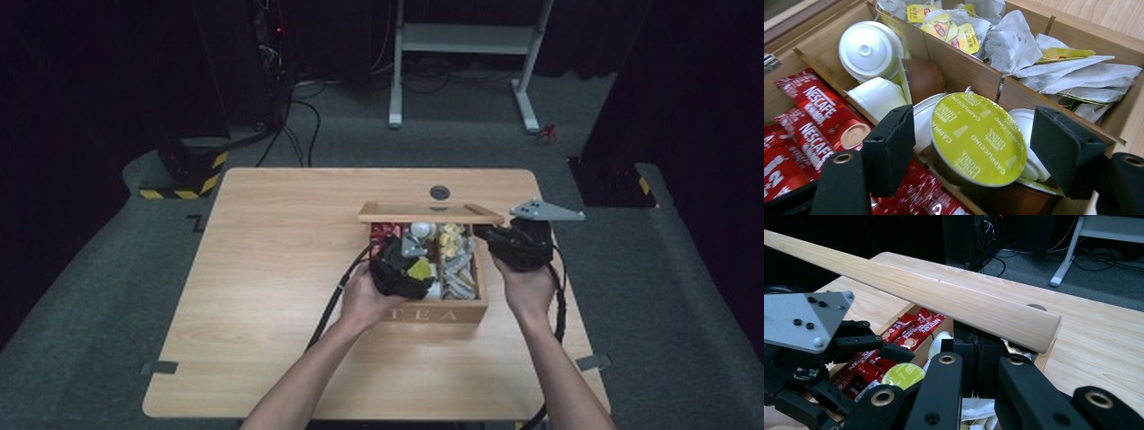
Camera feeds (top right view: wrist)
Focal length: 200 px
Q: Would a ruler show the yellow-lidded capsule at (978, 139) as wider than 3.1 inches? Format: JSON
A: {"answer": false}
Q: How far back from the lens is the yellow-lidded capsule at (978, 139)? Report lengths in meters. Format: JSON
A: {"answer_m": 0.090}
